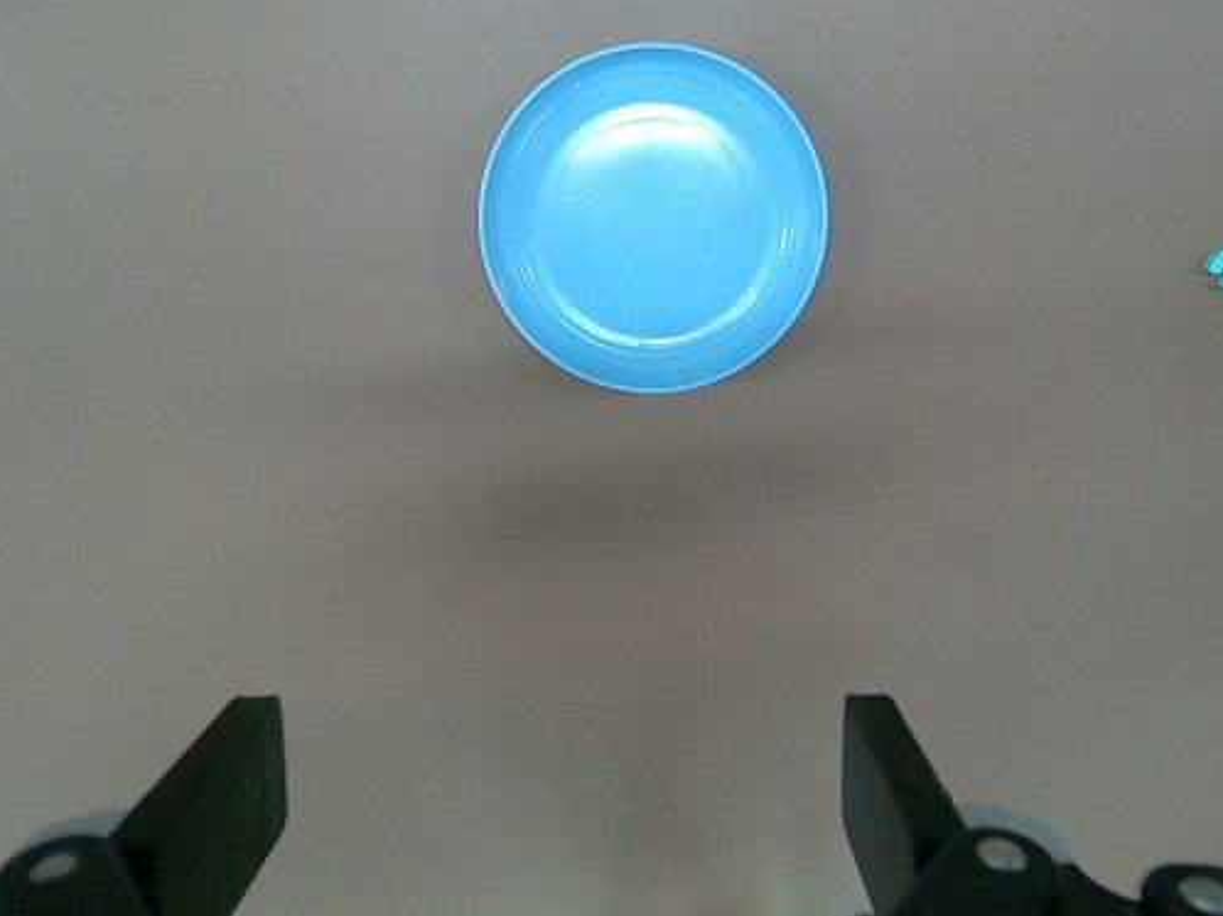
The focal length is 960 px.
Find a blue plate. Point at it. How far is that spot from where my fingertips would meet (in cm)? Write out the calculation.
Where the fingertips would meet: at (566, 716), depth: about 16.4 cm
Blue plate: at (654, 187), depth: about 55.4 cm
Ahead = object depth - fingertip depth = 55.4 - 16.4 = 39.0 cm
Right of the fingertips: about 2.7 cm
Down from the fingertips: about -16.0 cm
Total distance = sqrt(ahead^2 + right^2 + down^2) = sqrt(39.0^2 + 2.7^2 + (-16.0)^2) = 42.2 cm
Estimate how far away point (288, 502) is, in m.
0.601
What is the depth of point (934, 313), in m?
0.575
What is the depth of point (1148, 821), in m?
0.652
